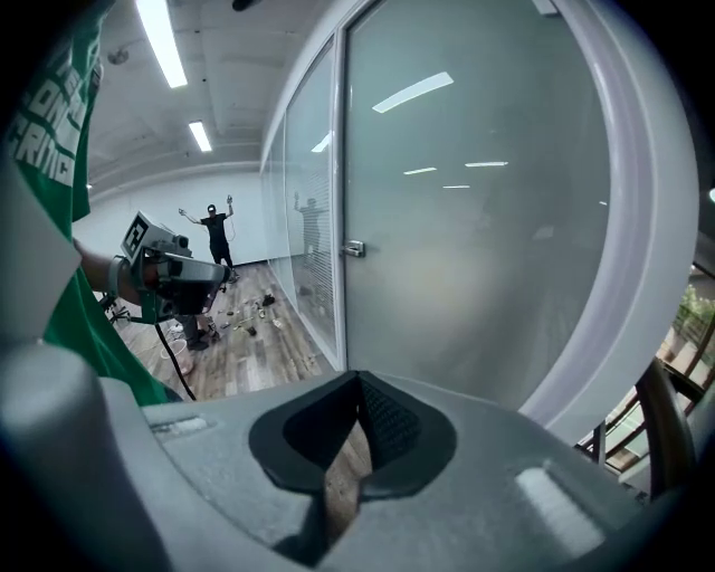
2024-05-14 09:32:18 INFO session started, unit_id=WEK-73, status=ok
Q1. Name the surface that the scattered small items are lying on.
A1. The wood-look floor

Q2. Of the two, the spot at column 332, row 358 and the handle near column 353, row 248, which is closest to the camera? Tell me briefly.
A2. The handle near column 353, row 248, it seems.

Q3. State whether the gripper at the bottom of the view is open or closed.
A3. The gripper looks partly open, with a gap between its black jaws.

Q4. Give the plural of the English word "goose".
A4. Geese

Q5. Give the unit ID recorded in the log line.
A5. WEK-73

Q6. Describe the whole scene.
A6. A wide-angle view shows a white room with a wood-look floor, ceiling strip lights and a frosted glass door beside a row of glass panels. A person in green stands close by on the left with a dark handheld device, while someone in black stands far back with both arms raised. Small items are scattered over the floor, and part of a gripper fills the bottom of the view.

